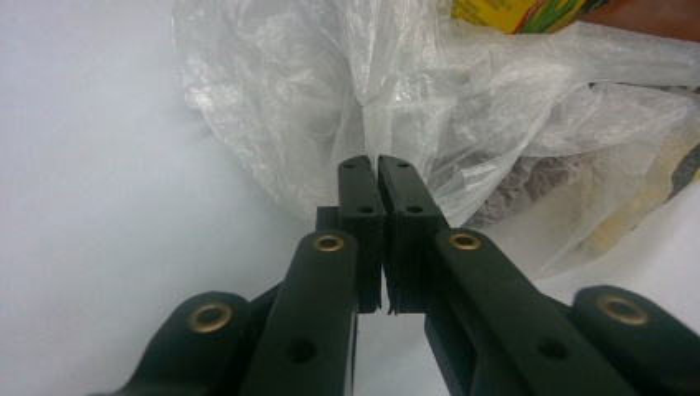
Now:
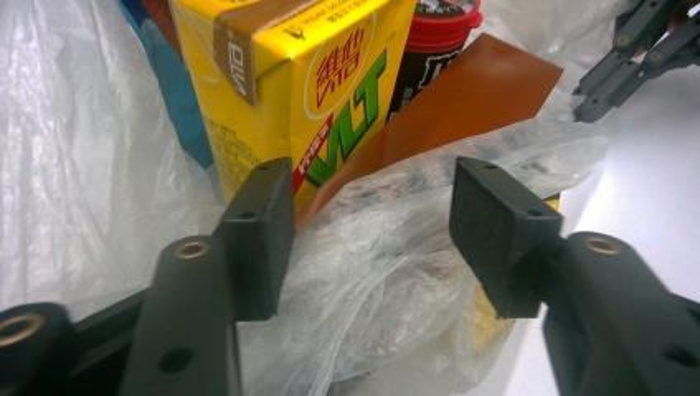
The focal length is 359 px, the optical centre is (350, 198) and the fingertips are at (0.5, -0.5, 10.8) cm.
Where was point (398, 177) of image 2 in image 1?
[606, 48]
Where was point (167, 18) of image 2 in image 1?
out of view
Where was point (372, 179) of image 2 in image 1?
[595, 43]
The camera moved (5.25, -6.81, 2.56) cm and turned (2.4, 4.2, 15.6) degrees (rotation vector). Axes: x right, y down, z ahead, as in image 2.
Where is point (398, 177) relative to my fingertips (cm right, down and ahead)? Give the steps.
Same point in image 1: (606, 48)
Lens distortion: small
Corrected for the turn = (606, 48) rotated by (-2.4, -4.2, -15.6) degrees = (520, 16)
Parallax in y = 16 − 177 = -161 px
Pixels from centre = 16 − 198 = -182 px
Depth = (focal length × move down − pixels from centre × move ahead) ÷ parallax = (359 × (-6.81) − (-182) × 2.56) ÷ (-161) = (-2444.79 − (-465.92)) ÷ (-161) = -1978.87 ÷ (-161) = 12.3 cm
Right of the camera = (x − centre x) × depth ÷ focal length = (398 − 350) × 12.3 ÷ 359 = 1.6 cm
Down from the camera = (y − centre y) × depth ÷ focal length = (177 − 198) × 12.3 ÷ 359 = -0.7 cm
From the fingertips = (right, down, depth) − fingertips = (1.6, -0.7, 12.3) − (0.5, -0.5, 10.8) = (1.1, -0.2, 1.5) cm
Would the fingertips close on that exact spot? maybe
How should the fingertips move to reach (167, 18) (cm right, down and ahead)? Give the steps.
Same point in image 1: out of view, so can't triangulate
Depth ≈ 12.1 cm
Right of the camera = (x − centre x) × depth ÷ focal length = (167 − 350) × 12.1 ÷ 359 = -6.2 cm
Down from the camera = (y − centre y) × depth ÷ focal length = (18 − 198) × 12.1 ÷ 359 = -6.1 cm
From the fingertips = (right, down, depth) − fingertips = (-6.2, -6.1, 12.1) − (0.5, -0.5, 10.8) = (-6.7, -5.6, 1.3) cm
Would the fingertips close on that exact spot? no
